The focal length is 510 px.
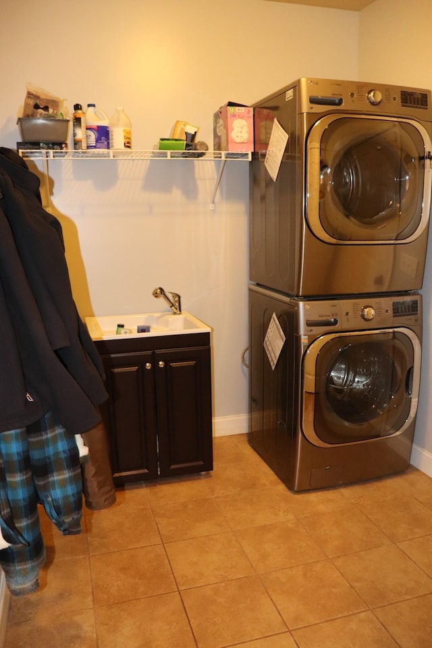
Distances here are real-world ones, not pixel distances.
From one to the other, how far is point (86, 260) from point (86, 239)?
4.1 inches

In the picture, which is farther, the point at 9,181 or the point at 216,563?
the point at 216,563

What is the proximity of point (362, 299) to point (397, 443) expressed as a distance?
2.56ft

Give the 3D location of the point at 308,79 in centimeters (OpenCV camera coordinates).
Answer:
(37, -98, 206)

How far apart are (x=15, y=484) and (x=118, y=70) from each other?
83.3 inches

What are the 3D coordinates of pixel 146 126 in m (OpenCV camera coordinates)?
(-0.36, -1.02, 2.65)

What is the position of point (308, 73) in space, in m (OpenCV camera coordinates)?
(0.52, -1.40, 2.86)

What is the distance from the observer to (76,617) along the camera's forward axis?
1697 mm

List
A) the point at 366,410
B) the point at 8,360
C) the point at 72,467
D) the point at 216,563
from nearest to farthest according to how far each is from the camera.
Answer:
the point at 8,360 → the point at 72,467 → the point at 216,563 → the point at 366,410

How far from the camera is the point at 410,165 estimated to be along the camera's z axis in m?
2.27

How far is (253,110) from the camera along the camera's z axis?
254cm

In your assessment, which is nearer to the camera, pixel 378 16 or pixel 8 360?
pixel 8 360

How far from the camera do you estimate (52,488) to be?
4.50ft

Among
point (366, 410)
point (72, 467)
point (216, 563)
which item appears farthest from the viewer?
point (366, 410)

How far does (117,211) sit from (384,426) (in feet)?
5.69

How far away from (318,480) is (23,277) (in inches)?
69.6

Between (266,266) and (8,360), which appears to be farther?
(266,266)

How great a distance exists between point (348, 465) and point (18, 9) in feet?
8.73

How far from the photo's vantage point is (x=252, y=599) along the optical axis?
1.78m

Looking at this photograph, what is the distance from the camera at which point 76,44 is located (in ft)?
8.16

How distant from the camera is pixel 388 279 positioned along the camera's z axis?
234 cm

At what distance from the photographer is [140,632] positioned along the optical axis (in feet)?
5.38

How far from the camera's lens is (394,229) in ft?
7.54
